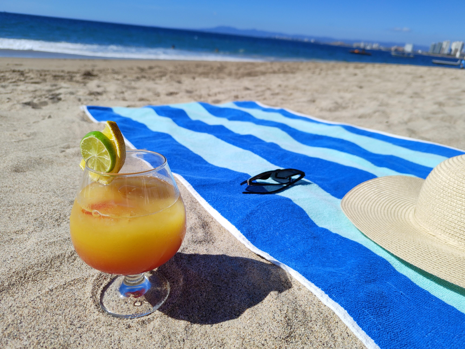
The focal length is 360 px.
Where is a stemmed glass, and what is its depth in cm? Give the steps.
Location: (130, 231)
Endpoints: (128, 317), (131, 150)
Size in pixels = sqrt((131 - 128)^2 + (317 - 150)^2) = 167 px
Real size: about 14.9 cm
Distance from the camera = focal length * real size / size in pixels = 360 * 14.9 / 167 = 32.1 cm
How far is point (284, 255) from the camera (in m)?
0.414
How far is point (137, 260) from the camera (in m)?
0.320
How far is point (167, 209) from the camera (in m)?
0.321
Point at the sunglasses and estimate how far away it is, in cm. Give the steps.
Location: (272, 181)
Endpoints: (242, 192), (304, 173)
Size in pixels = sqrt((304 - 242)^2 + (192 - 173)^2) = 65 px
Real size: about 10.0 cm
Distance from the camera = focal length * real size / size in pixels = 360 * 10.0 / 65 = 55.4 cm
